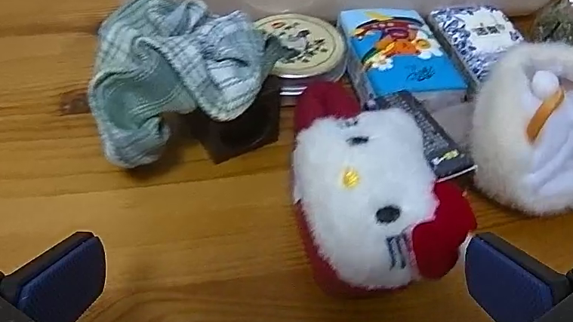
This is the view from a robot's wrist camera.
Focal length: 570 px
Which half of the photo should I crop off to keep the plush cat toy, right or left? Left
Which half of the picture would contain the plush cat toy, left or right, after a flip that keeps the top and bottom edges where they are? Left
